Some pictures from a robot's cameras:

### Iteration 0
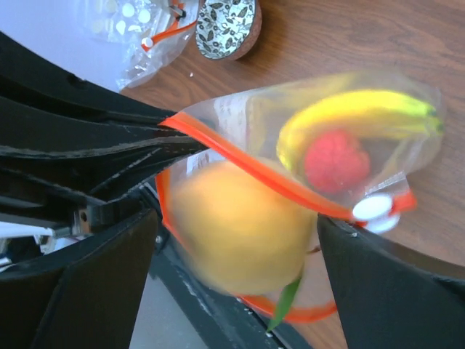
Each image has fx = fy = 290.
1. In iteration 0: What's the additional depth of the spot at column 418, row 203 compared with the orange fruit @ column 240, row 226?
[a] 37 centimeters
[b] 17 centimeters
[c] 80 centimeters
[b] 17 centimeters
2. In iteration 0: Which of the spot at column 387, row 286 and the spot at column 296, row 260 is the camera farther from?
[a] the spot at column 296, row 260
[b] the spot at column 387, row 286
[a] the spot at column 296, row 260

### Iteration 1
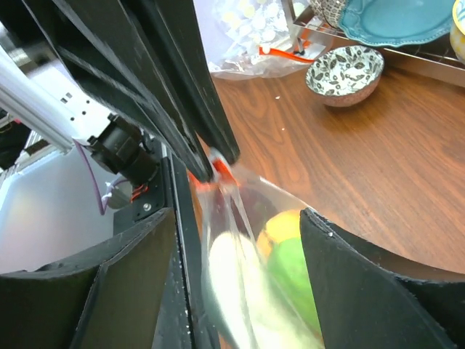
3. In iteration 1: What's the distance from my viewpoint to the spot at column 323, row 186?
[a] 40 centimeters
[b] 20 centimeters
[a] 40 centimeters
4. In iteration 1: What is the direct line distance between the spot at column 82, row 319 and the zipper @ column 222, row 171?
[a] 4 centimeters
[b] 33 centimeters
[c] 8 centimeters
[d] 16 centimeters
[c] 8 centimeters
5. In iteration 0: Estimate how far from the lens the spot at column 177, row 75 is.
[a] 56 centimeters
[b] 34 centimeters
[a] 56 centimeters
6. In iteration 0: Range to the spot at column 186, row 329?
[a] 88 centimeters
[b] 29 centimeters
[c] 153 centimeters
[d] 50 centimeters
[d] 50 centimeters
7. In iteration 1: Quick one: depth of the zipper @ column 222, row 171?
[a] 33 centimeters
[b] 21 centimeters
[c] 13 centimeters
[c] 13 centimeters
